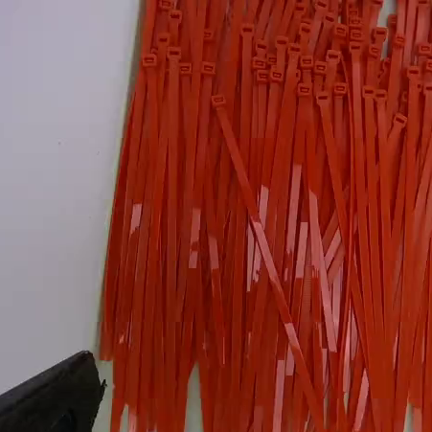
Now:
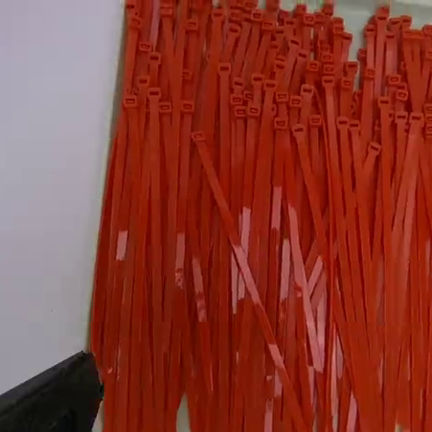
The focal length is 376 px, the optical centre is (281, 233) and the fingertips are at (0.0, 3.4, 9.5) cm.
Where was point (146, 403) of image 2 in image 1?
[157, 371]
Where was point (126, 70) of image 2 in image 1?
[146, 27]
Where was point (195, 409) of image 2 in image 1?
[207, 379]
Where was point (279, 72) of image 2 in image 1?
[305, 36]
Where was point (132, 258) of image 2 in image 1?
[147, 230]
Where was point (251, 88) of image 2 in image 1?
[275, 51]
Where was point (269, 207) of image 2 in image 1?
[289, 179]
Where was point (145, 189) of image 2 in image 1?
[162, 156]
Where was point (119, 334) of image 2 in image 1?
[132, 305]
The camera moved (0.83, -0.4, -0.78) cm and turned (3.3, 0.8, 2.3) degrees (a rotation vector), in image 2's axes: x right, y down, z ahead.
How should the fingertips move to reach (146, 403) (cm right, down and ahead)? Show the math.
In image 1: (157, 371)
Lens distortion: small
Without the rotation = (157, 371) rotated by (-3.3, -0.8, -2.3) degrees = (154, 402)
Shift in x = 154 - 146 = 8 px, too small to triangulate
Estimated depth: about 23.2 cm
Right of the camera: about -8.5 cm
Down from the camera: about 10.6 cm
Offset = (right, down, depth) - fingertips = (-8.5, 10.6, 23.2) - (0.0, 3.4, 9.5) = (-8.5, 7.2, 13.7) cm
If I closed now, would that point be between the fingertips? no
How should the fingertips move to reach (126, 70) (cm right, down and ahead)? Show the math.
In image 1: (146, 27)
Lens distortion: small
Without the rotation = (146, 27) rotated by (-3.3, -0.8, -2.3) degrees = (136, 59)
Shift in y = 59 - 70 = -11 px
Pixels from centre = 59 - 233 = -174 px
Depth = (focal length * move down - pixels from centre * move ahead) / shift = (376 * (-0.4) - (-174) * (-0.78)) / (-11) = (-150.4 - 135.72) / (-11) = -286.12 / (-11) = 26.0 cm
Right of the camera: about -10.8 cm
Down from the camera: about -11.4 cm
Offset = (right, down, depth) - fingertips = (-10.8, -11.4, 26.0) - (0.0, 3.4, 9.5) = (-10.8, -14.8, 16.5) cm
If I closed now, would that point be between the fingertips? no
